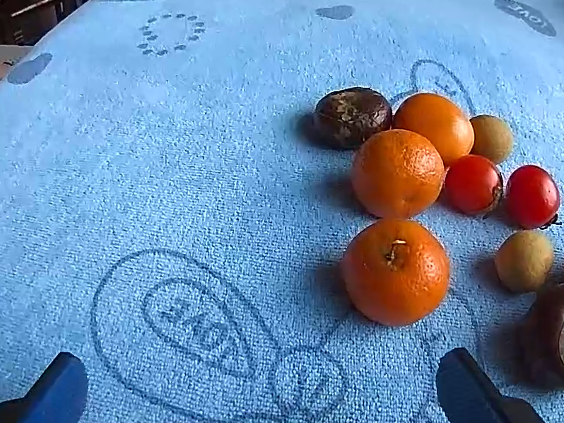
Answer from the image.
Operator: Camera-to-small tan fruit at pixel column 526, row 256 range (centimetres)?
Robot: approx. 14.9 centimetres
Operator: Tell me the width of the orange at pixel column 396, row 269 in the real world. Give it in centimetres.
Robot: approx. 3.6 centimetres
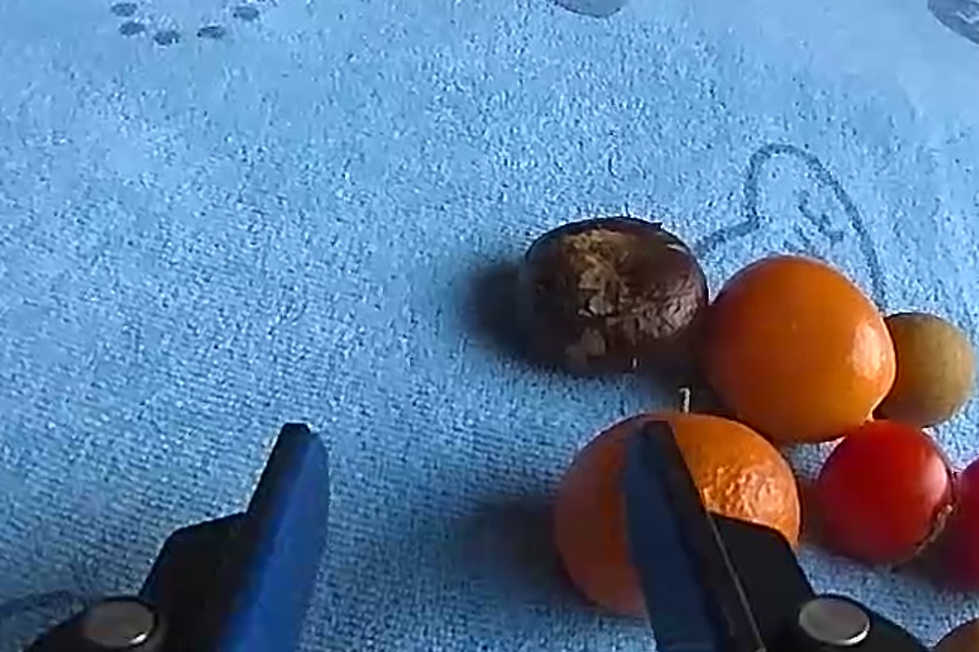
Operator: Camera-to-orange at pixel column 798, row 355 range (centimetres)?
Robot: approx. 16.9 centimetres
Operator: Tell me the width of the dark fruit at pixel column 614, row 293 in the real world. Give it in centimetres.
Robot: approx. 3.7 centimetres
